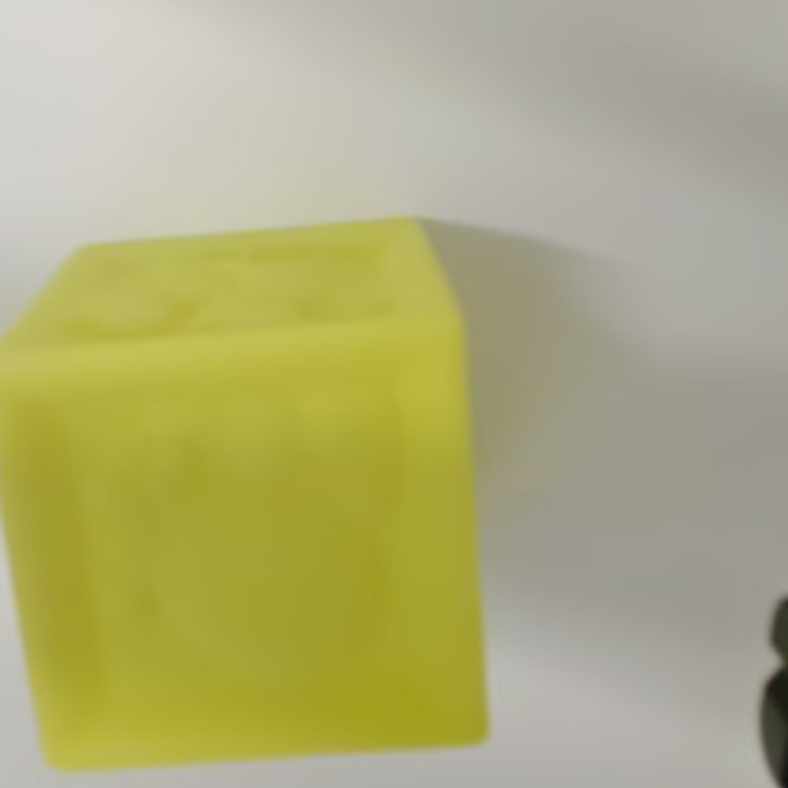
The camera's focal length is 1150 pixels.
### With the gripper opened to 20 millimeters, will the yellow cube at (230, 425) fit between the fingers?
nope

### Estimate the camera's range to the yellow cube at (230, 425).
It's about 12.5 centimeters away.

